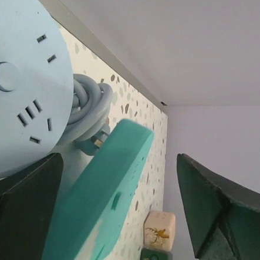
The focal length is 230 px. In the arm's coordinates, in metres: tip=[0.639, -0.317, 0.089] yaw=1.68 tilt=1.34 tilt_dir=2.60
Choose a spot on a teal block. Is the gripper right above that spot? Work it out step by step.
Teal block: at (104, 196)
Going straight down, the gripper lands at: (74, 156)
Gap right in the picture ≈ 0.005 m
Gap up in the picture ≈ -0.027 m
Picture right, in the arm's axes = (cos(yaw), sin(yaw)) = (cos(1.68), sin(1.68)) = (-0.109, 0.994)
Picture up, in the arm's axes = (-sin(yaw), cos(yaw)) = (-0.994, -0.109)
Move = gap right · picture right + gap up · picture up = 0.005 · (-0.109, 0.994) + (-0.027) · (-0.994, -0.109) = (0.026, 0.008) m
New position = tip + move = (0.639, -0.317) + (0.026, 0.008) = (0.665, -0.309) m
Distance to move = √(0.026² + 0.008²) = 0.027 m
Lined up (within 0.02 m)? 0.027 ≥ 0.02, so no
